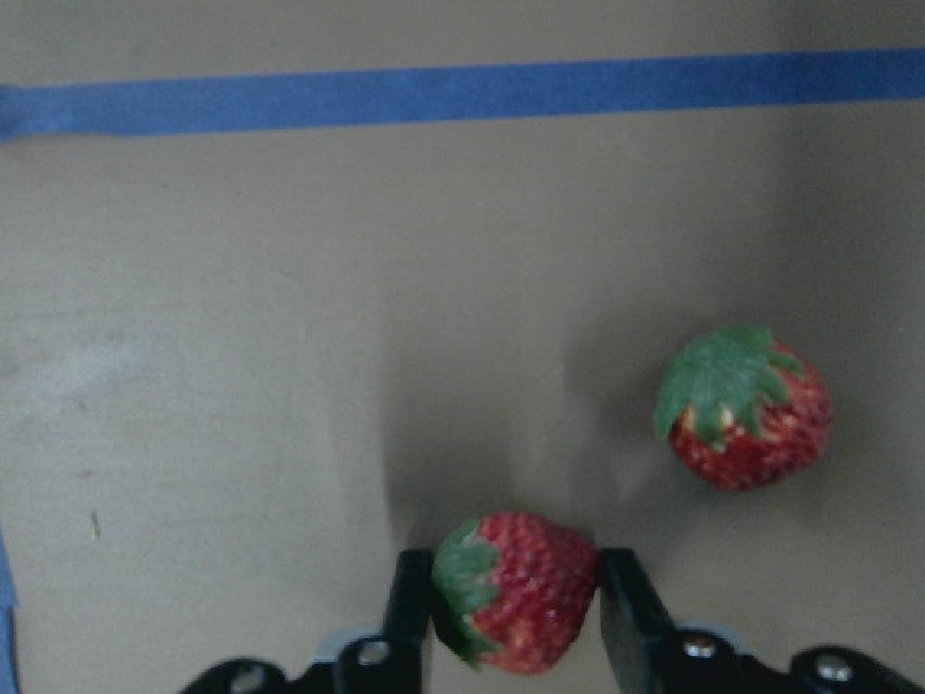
More than 0.5 in wide: is that true of the strawberry at (743, 411)? Return a boolean. Answer: True
